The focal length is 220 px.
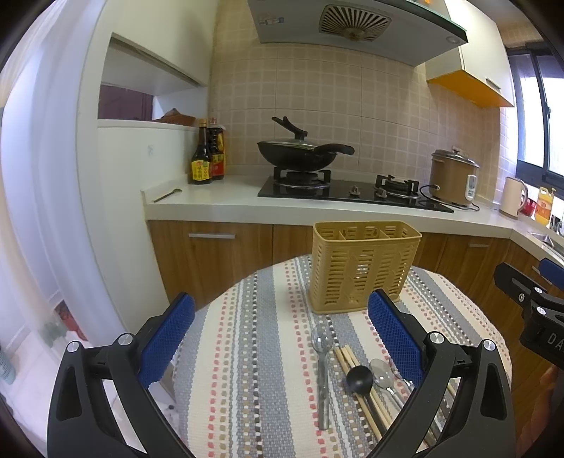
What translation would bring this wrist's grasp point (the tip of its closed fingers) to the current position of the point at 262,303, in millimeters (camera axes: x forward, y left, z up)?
(251, 35, -92)

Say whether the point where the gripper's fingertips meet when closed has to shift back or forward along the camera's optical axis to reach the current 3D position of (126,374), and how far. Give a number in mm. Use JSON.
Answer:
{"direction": "back", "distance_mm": 86}

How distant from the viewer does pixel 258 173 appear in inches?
43.44

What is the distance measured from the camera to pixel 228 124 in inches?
39.57

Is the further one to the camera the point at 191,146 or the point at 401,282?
the point at 191,146

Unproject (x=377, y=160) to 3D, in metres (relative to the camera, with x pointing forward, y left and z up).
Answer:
(1.051, -0.519, 0.397)

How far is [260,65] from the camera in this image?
87.4 cm

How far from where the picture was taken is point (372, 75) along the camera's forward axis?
0.86 m

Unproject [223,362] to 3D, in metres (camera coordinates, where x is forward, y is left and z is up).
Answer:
(0.261, 0.083, -0.183)

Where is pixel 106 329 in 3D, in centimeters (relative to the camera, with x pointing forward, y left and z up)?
(37.9, 45.1, -24.8)

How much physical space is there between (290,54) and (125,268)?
3.903ft

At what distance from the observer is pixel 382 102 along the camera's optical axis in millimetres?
923

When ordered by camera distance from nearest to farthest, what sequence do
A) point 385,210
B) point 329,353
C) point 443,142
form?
point 329,353 → point 385,210 → point 443,142

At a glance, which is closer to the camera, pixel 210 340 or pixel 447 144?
pixel 210 340

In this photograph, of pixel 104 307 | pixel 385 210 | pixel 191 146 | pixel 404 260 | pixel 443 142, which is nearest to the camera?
pixel 404 260

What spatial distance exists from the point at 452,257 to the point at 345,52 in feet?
3.66

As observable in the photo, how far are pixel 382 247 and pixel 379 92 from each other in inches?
41.30

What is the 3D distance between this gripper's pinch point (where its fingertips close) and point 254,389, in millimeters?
194

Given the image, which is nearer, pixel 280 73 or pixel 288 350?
pixel 288 350

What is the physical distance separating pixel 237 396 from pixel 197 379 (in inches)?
2.37

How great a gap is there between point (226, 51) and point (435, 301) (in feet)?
4.48

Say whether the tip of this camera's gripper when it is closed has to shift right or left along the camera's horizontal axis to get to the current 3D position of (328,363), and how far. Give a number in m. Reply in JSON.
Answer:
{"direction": "right", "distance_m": 0.066}

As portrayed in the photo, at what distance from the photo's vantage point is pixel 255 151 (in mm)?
1062

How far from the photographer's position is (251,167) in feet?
3.60

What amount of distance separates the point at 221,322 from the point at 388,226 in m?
0.35

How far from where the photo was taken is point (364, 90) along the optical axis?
2.972 ft

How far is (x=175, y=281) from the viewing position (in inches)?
26.93
